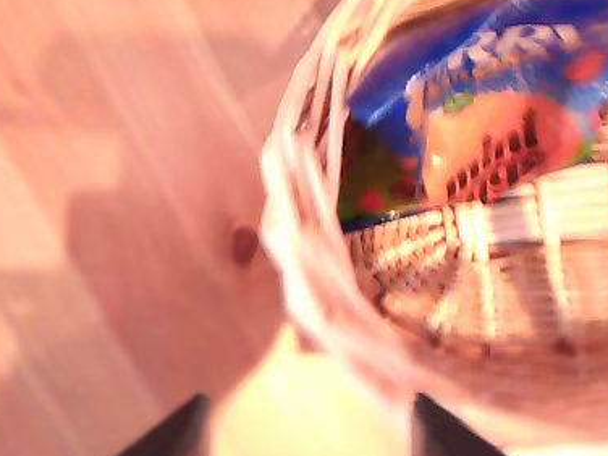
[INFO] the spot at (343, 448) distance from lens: 0.305 m
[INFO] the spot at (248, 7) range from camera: 0.305 m
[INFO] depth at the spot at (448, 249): 0.311 m
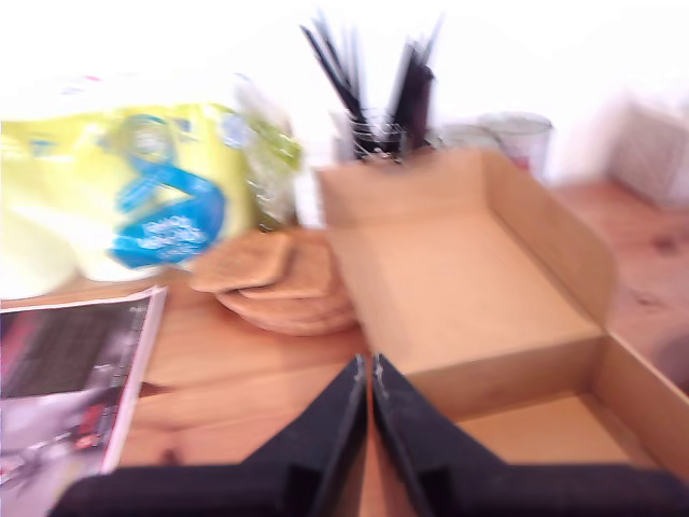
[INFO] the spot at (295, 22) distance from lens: 0.583 m
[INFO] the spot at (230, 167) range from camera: 0.562 m
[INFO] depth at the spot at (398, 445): 0.088 m
